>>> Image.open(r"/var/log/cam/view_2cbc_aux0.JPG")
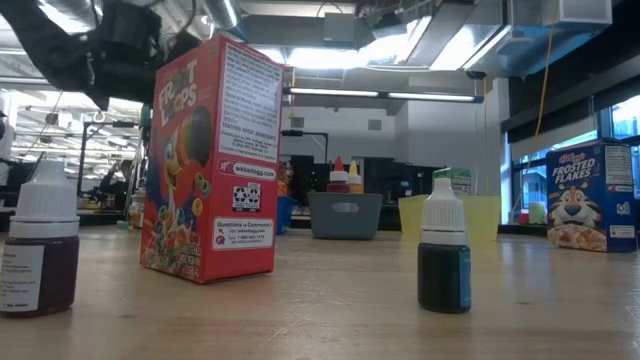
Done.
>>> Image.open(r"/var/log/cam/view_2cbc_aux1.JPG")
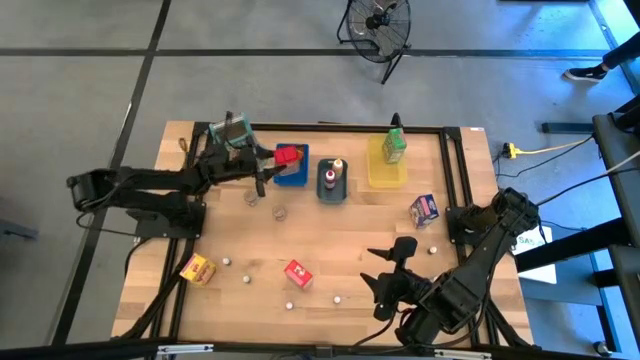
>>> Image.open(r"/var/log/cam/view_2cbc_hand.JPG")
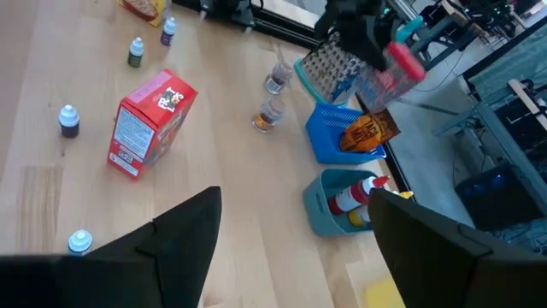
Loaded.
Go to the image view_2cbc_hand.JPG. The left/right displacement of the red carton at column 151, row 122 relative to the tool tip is 0.123 m to the left.
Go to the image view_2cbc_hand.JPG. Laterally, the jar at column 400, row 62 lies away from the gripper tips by 0.165 m to the right.
